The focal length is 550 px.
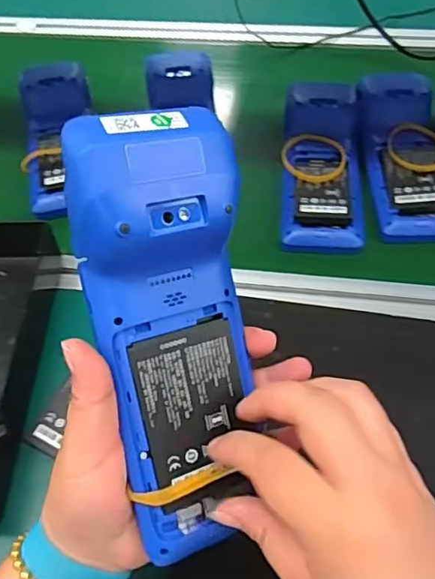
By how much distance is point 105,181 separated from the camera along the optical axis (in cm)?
23.9

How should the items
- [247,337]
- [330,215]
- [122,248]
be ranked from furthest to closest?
[330,215] > [247,337] > [122,248]

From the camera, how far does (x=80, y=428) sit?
0.866ft

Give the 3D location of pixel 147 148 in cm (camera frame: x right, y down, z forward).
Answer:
(-3.1, -6.3, 24.6)

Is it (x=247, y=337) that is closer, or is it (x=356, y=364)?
(x=247, y=337)

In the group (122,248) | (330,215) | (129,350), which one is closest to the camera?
(122,248)

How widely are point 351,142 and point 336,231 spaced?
138mm

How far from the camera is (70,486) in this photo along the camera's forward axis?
26.9 cm

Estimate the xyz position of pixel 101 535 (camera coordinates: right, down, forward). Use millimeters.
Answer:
(-59, 126, 282)

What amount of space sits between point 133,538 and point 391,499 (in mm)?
136

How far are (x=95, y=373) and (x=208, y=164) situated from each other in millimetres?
113

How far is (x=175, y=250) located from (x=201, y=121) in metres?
0.06

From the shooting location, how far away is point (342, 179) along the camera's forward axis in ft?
1.88

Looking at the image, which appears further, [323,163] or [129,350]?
[323,163]

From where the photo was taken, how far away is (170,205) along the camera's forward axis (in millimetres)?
253

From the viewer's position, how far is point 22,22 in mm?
827

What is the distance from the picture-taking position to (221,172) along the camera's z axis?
0.26m

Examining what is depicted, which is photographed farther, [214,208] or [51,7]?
[51,7]

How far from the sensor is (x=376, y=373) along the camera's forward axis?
454mm

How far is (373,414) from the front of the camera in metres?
0.26

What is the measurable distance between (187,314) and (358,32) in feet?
2.09

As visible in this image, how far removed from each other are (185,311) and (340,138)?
405 mm

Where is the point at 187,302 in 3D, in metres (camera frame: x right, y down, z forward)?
(-0.016, 0.007, 0.286)
